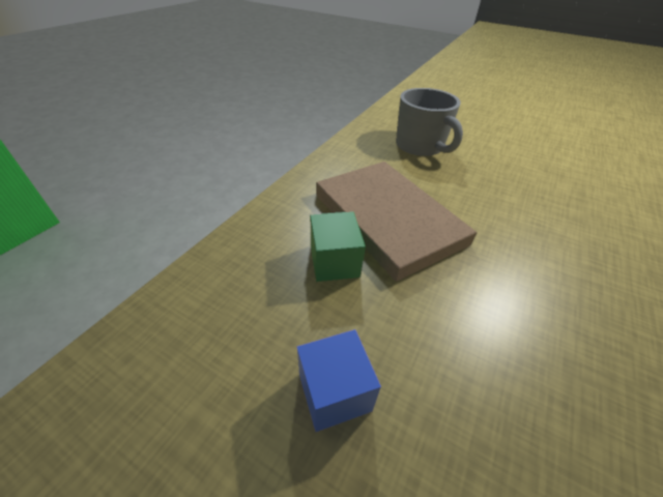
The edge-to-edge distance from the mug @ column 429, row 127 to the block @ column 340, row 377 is 27.5 cm.
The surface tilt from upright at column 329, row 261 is 0 deg.
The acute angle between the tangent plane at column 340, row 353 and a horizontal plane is 0 deg.
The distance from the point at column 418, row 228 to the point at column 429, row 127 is 16.0 cm.
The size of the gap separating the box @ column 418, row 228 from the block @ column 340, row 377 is 7.7 cm.
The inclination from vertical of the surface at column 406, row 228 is 90 deg.
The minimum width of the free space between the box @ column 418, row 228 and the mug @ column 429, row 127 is 6.2 cm.
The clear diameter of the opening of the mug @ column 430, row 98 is 6.3 cm.
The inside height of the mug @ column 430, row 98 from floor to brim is 5.2 cm.
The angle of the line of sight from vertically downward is 45 deg.
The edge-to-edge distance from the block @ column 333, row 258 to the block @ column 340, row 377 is 6.7 cm.
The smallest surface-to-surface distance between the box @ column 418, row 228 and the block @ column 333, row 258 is 0.7 cm.
